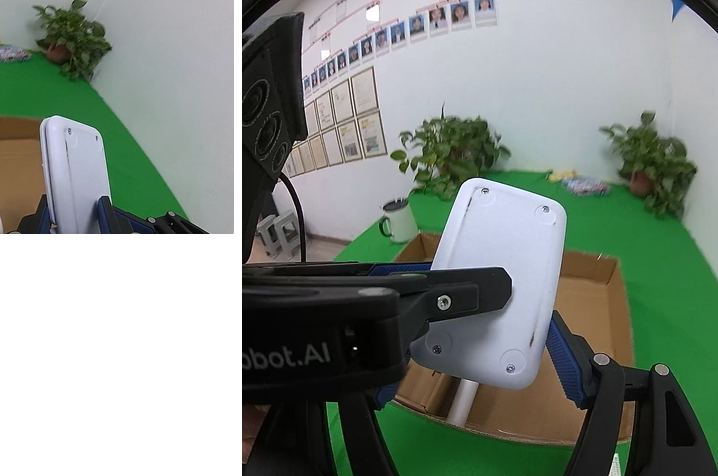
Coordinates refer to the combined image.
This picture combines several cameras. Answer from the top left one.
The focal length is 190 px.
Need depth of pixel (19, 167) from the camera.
The distance from the camera to pixel (19, 167) comes out to 0.360 metres.
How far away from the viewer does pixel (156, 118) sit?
From the lens, pixel (156, 118) is about 0.783 metres away.
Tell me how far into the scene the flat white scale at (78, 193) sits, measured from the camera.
From the lens, the flat white scale at (78, 193) is about 0.108 metres away.
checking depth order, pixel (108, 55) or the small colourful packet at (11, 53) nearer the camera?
Between pixel (108, 55) and the small colourful packet at (11, 53), the one that comes first in depth is the small colourful packet at (11, 53).
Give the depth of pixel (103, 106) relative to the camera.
The z-distance from the camera to pixel (103, 106) is 0.907 metres.
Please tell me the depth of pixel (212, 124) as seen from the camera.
The depth of pixel (212, 124) is 0.626 metres.
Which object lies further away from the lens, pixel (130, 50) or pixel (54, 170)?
Seen from the camera, of pixel (130, 50) and pixel (54, 170) the further one is pixel (130, 50).
